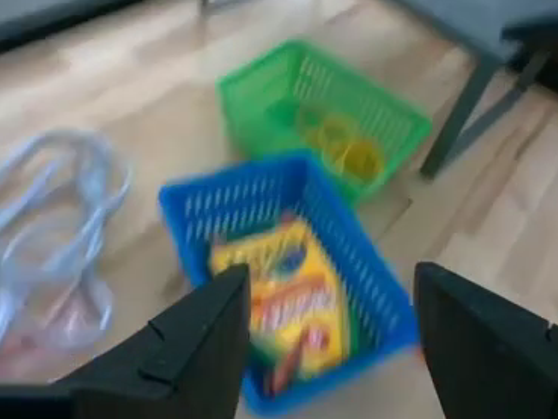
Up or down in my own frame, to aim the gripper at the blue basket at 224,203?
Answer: down
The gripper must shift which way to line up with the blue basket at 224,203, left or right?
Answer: left
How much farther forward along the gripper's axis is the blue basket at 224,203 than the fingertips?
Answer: 0.220 metres
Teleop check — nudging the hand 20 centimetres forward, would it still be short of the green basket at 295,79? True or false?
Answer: true
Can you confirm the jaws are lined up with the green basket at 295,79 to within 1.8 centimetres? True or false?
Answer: true
